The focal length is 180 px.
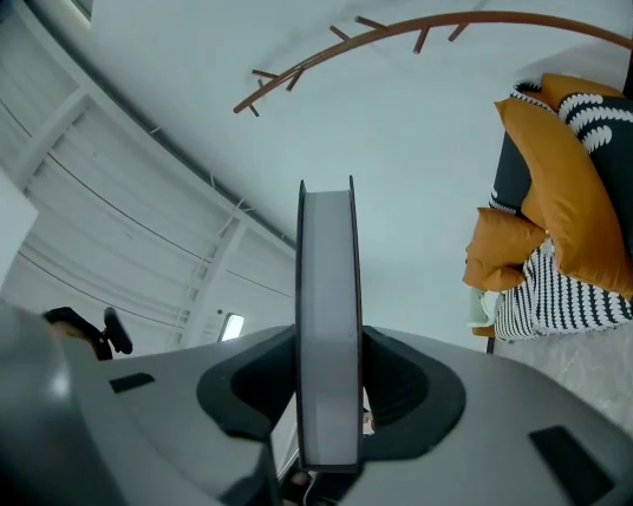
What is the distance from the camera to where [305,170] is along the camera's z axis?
1.060 meters

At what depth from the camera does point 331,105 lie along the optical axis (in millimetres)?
608

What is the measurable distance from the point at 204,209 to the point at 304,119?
1.390m

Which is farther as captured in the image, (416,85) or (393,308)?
(393,308)

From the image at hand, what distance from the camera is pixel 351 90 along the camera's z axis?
519 mm

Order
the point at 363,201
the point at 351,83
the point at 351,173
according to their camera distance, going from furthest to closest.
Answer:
the point at 363,201 > the point at 351,173 > the point at 351,83

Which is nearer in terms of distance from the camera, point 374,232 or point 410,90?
point 410,90

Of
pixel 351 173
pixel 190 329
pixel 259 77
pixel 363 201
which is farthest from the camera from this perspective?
pixel 190 329

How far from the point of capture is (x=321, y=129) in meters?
0.739

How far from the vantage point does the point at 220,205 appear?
155.3cm

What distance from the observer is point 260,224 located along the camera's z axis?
6.909 ft

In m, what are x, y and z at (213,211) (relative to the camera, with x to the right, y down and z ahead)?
(-1.060, -0.404, 1.670)

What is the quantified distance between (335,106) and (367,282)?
8.479 ft

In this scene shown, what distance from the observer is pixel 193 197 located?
4.884ft

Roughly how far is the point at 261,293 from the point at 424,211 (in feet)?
6.733

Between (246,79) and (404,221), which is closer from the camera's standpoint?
(246,79)

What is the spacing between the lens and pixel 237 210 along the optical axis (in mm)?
1703

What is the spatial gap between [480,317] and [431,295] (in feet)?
3.693

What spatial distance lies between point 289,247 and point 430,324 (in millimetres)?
2174

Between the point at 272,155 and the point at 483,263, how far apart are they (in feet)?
5.249

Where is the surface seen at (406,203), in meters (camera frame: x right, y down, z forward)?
(0.574, -0.311, 1.022)

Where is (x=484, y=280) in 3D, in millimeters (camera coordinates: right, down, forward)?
(1221, 227, 990)

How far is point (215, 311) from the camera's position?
1.786 m
